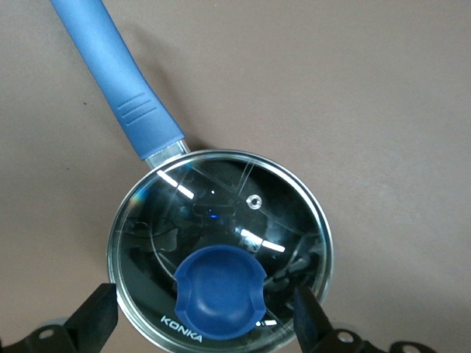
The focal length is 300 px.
gripper advance to level with the lid located at column 209, row 198 = 0.06 meters.
